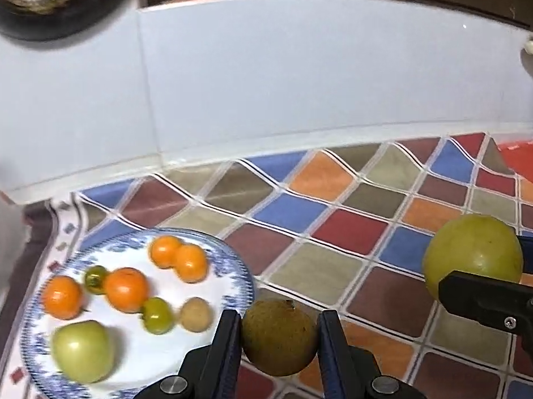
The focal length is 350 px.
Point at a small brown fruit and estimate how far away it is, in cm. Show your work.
Location: (195, 314)
Edges: (183, 303), (208, 327)
Apparent size = sqrt((208 - 183)^2 + (327 - 303)^2) = 35 px
Physical size: about 2.7 cm
Distance from the camera = focal length * physical size / apparent size = 350 * 2.7 / 35 = 27.0 cm
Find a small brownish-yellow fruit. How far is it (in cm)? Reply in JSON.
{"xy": [278, 337], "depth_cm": 10.8}
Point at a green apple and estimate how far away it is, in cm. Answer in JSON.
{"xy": [83, 350], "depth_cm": 20.5}
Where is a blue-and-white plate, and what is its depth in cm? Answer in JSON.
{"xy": [238, 269], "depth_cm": 31.0}
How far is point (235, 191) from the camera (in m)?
0.43
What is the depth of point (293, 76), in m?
0.41
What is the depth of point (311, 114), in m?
0.45
